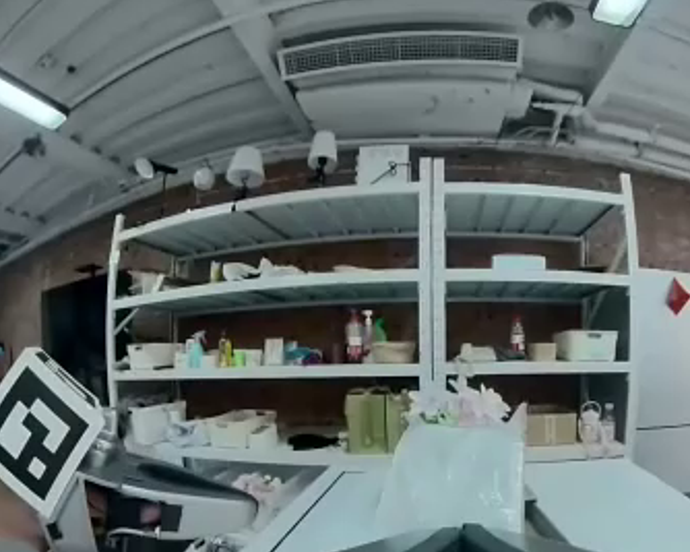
The camera sees the surface at (x=591, y=286) at a depth of 3.9 feet.
Looking through the camera, the surface at (x=525, y=304) is about 5.7 feet away.
From the look of it, the surface at (x=577, y=356) is 3.5 feet from the camera.
The difference in camera distance, the surface at (x=567, y=158) minus the surface at (x=401, y=288), is 1.0 feet.
The surface at (x=577, y=356) lies at a distance from the surface at (x=674, y=151) of about 5.8 feet.
From the viewpoint of this photo, the surface at (x=674, y=151) is 4.7 feet away.
The distance between the lens and the surface at (x=631, y=373) is 3.2 feet.
